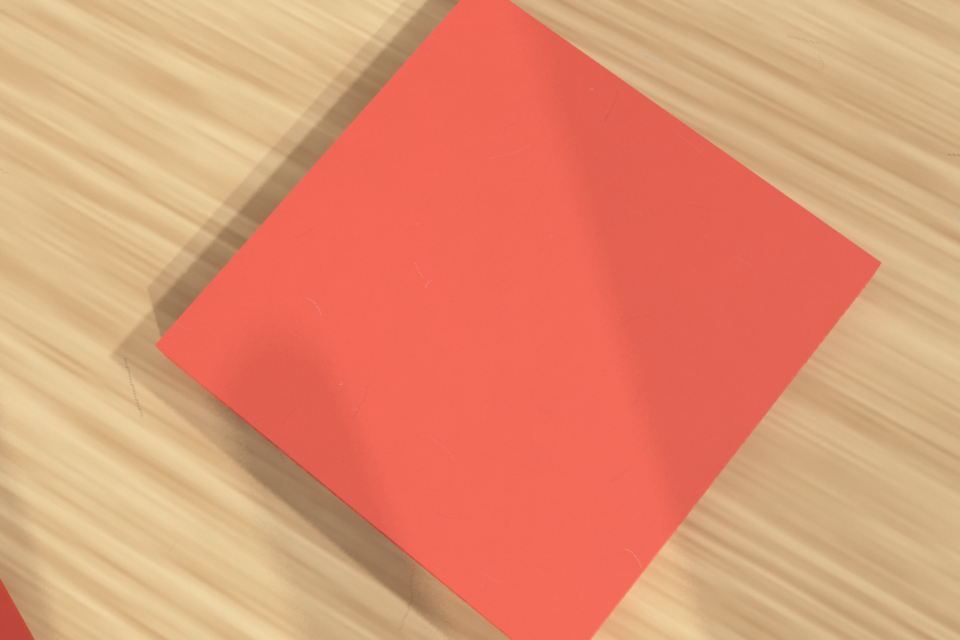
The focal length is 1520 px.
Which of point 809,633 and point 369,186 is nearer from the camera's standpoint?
point 809,633

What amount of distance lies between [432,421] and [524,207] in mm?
48

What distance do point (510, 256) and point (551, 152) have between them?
0.94 inches

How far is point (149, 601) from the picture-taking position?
11.78 inches

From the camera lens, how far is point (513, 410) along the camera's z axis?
29.7cm

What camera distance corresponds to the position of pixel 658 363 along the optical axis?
0.298m

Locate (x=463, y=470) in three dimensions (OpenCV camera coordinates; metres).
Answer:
(-0.003, 0.029, 0.294)

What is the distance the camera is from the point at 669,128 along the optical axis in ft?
1.022

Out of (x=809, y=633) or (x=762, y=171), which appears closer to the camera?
(x=809, y=633)

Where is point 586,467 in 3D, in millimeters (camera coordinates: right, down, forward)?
(21, 28, 293)

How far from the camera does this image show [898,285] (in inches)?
12.19

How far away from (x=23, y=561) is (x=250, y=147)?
0.098 meters

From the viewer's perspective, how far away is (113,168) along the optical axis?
0.326m

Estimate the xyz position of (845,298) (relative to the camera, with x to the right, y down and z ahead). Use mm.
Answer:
(72, -4, 300)

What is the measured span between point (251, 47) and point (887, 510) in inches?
6.53

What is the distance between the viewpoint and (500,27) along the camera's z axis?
0.320 metres

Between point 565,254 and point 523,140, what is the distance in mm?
26

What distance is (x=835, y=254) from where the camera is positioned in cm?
30.2

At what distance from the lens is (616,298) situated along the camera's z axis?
30.2 cm

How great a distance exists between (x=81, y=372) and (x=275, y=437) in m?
0.047
